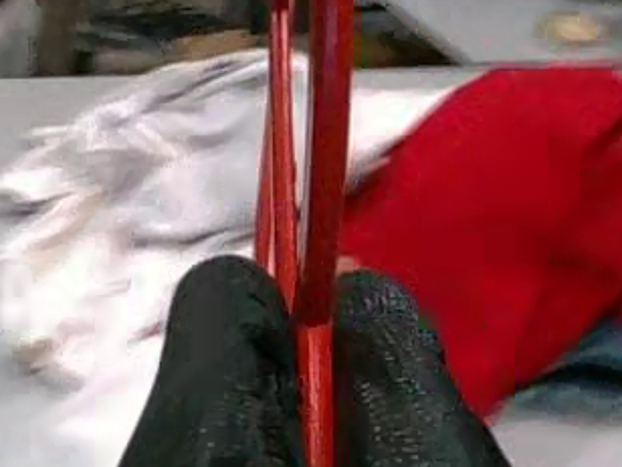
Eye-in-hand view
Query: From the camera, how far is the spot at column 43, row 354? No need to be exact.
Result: 36 centimeters
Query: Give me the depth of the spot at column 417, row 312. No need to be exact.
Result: 9 centimeters
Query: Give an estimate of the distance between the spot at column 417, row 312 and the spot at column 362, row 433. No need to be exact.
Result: 2 centimeters
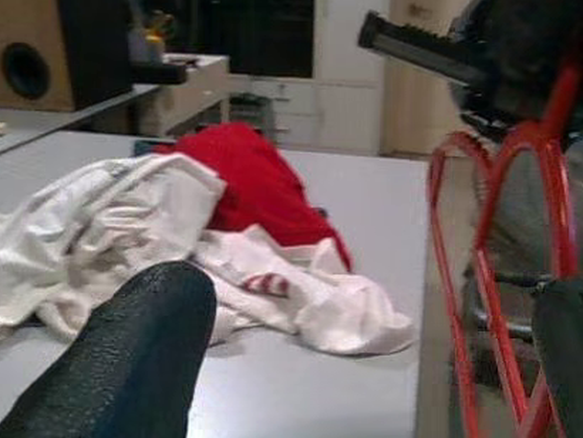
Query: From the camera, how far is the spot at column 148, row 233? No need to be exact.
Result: 55 centimeters
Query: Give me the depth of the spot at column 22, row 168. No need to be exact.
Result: 90 centimeters
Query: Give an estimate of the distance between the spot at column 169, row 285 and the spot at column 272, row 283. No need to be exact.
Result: 45 centimeters
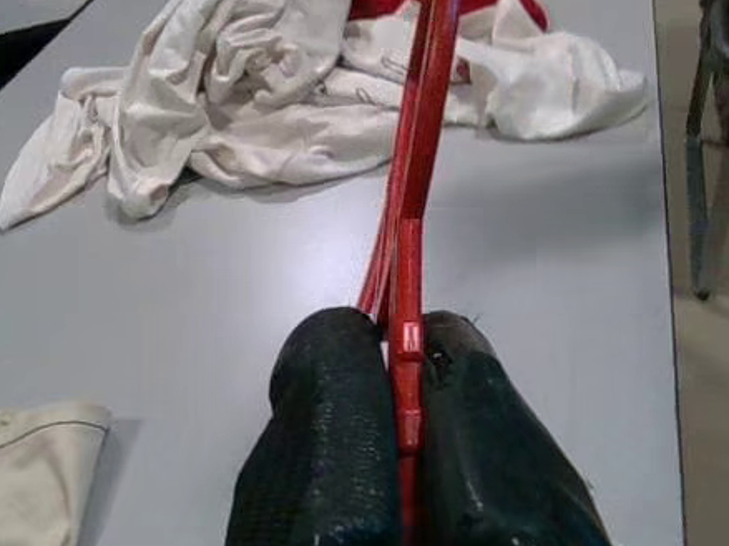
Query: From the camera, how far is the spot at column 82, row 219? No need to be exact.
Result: 53 centimeters
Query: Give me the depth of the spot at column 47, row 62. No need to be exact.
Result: 79 centimeters
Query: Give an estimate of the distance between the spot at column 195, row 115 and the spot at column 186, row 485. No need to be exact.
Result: 30 centimeters
